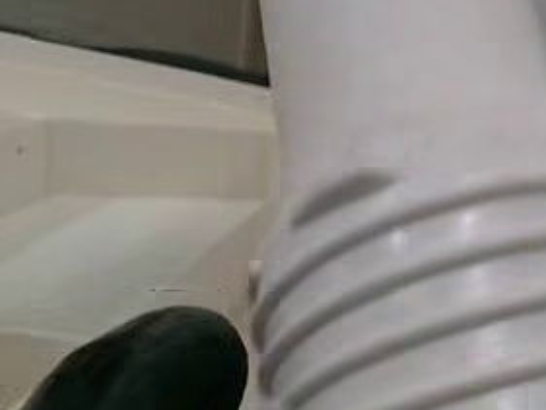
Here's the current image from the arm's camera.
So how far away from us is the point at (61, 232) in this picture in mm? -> 290 mm
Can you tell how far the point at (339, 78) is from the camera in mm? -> 89 mm
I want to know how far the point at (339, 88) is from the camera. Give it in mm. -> 88 mm
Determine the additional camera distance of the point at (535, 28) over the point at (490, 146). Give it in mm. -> 21 mm
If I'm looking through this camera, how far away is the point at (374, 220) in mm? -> 73 mm
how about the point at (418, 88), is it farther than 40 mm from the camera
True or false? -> True
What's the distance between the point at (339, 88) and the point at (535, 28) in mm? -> 28 mm
